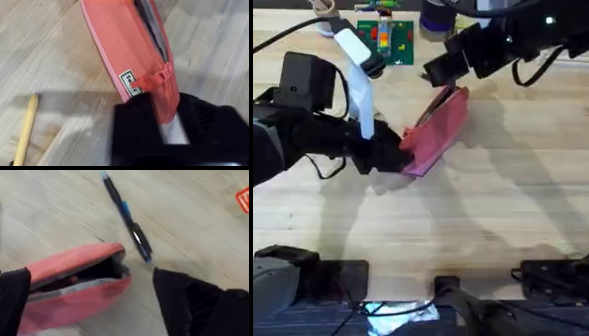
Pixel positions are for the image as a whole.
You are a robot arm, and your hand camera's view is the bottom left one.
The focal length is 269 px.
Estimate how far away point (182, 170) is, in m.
0.38
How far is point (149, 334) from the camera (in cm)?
36.4
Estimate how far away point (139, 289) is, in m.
0.37
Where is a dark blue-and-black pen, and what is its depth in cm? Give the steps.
Location: (125, 215)
Endpoints: (105, 172), (151, 261)
Span in pixels = sqrt((151 - 105)^2 + (261 - 172)^2) = 100 px
Physical span: about 13.7 cm
Depth = focal length * physical span / span in pixels = 269 * 13.7 / 100 = 36.9 cm
